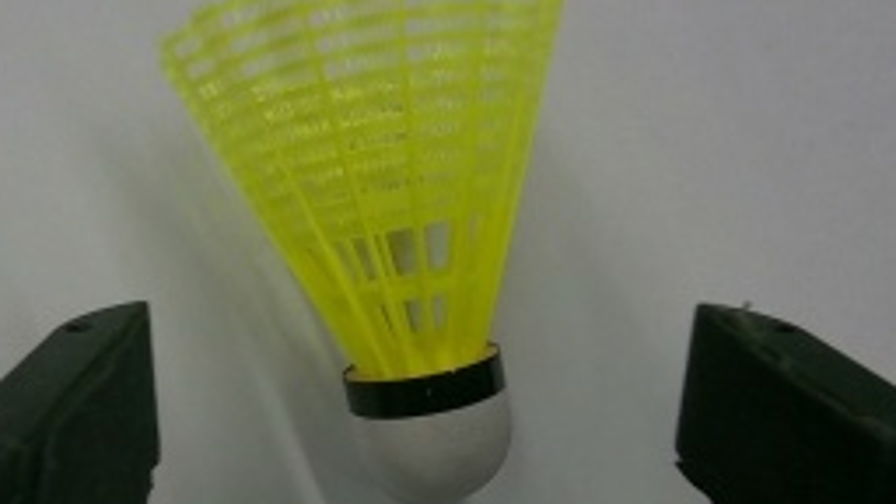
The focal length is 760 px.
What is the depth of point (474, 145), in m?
0.104
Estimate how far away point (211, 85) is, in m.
0.107
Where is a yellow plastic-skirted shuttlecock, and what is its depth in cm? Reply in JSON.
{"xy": [414, 215], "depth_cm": 10.7}
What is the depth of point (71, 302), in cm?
13.2
